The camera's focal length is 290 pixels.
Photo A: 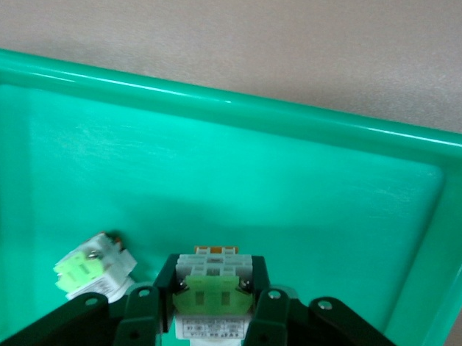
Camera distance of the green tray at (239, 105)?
It's 14.8 cm away.
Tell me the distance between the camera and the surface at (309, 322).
Roughly 10.6 cm from the viewpoint.
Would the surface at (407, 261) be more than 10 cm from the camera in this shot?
yes
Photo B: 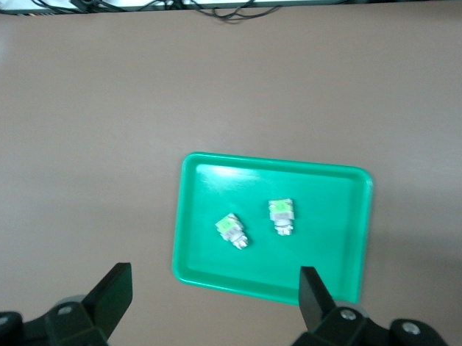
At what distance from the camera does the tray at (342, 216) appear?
Looks like 50.4 cm.
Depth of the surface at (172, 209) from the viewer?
Estimated at 57.3 cm.
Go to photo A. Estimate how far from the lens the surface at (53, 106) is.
The surface at (53, 106) sits about 18.5 cm away.
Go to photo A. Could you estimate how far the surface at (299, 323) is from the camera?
About 10.6 cm.
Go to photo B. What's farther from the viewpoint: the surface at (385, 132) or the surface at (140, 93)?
The surface at (140, 93) is further.
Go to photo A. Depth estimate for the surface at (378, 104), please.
The surface at (378, 104) sits about 16.8 cm away.
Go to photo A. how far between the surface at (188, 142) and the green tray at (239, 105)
approx 5.0 cm
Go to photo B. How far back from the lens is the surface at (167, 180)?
57.5 cm from the camera.
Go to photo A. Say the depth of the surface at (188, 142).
18.4 cm.
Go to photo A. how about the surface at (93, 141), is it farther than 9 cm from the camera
yes
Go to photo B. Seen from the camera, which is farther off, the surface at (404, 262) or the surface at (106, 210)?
The surface at (106, 210) is the farther one.
